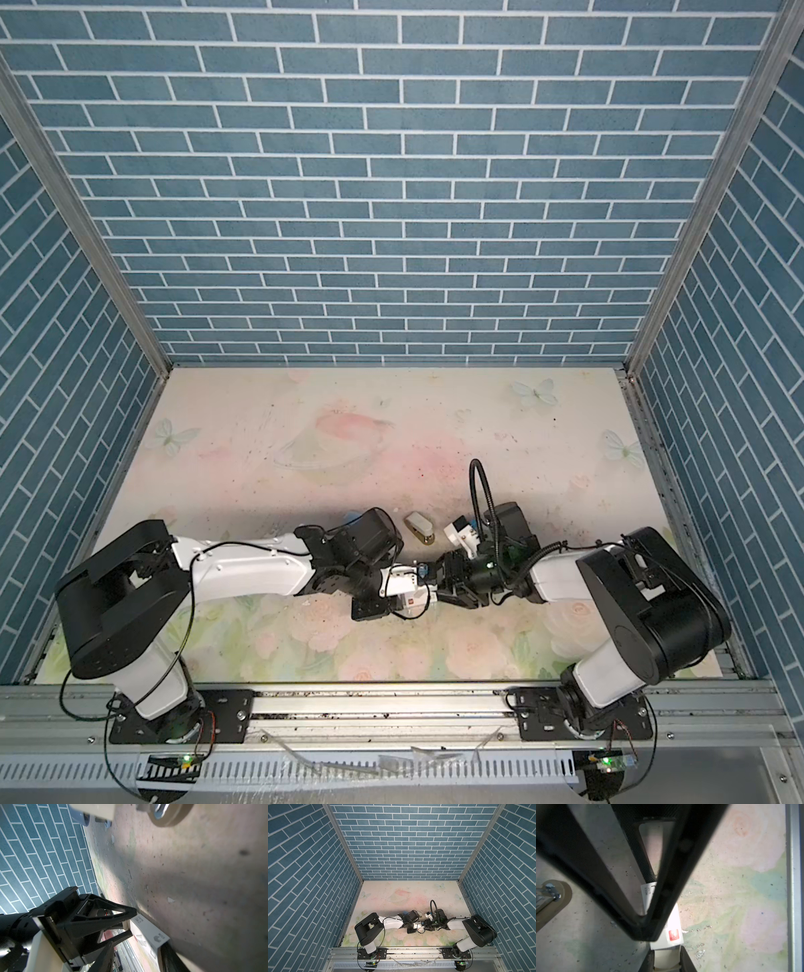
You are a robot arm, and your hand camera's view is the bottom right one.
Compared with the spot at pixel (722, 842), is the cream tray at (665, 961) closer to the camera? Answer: Yes.
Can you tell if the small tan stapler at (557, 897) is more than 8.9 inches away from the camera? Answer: No.
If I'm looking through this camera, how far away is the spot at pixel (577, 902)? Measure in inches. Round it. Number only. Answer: 4
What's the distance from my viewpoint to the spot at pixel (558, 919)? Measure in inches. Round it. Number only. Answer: 4
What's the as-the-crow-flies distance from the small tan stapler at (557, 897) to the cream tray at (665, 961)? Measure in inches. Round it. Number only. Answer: 5
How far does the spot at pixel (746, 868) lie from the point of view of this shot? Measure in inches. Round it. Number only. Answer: 4
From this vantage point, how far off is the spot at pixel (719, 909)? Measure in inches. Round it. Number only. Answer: 4
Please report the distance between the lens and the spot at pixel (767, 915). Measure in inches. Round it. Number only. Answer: 4
